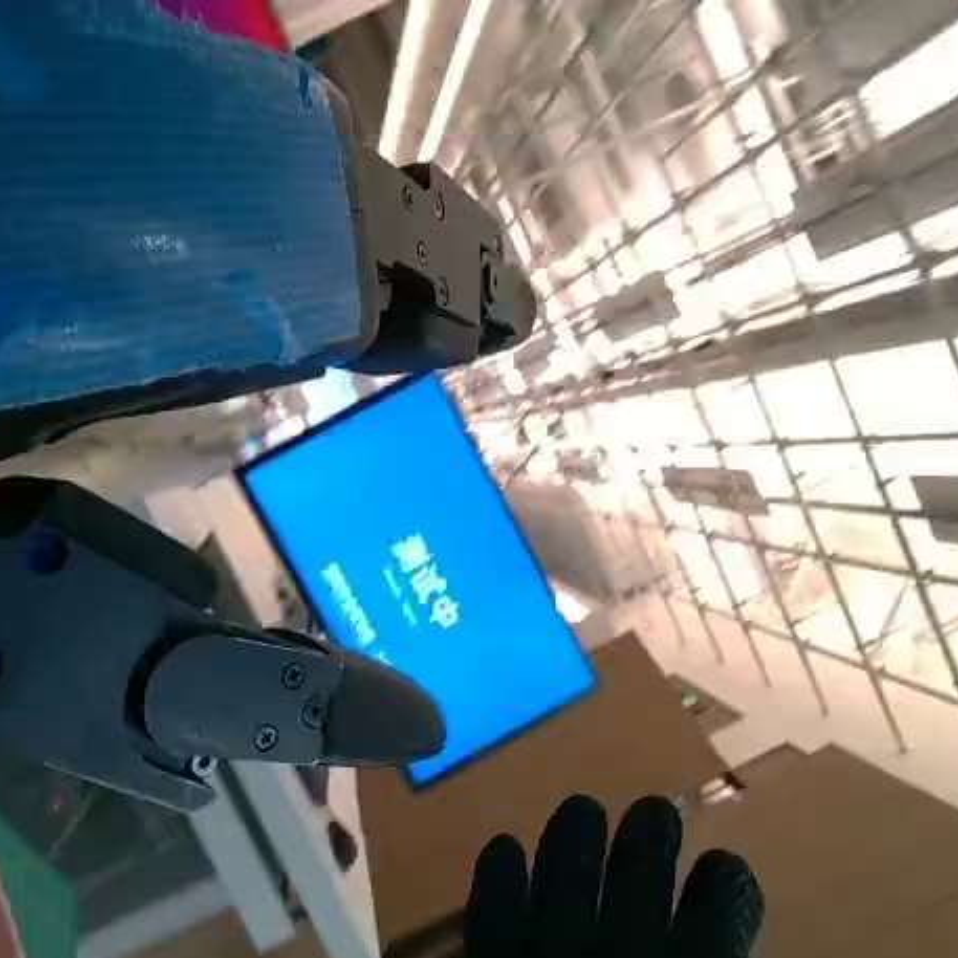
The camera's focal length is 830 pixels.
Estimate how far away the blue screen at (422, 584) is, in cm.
122.0
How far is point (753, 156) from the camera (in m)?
3.483
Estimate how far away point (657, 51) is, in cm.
372.9
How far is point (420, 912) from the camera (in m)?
2.933
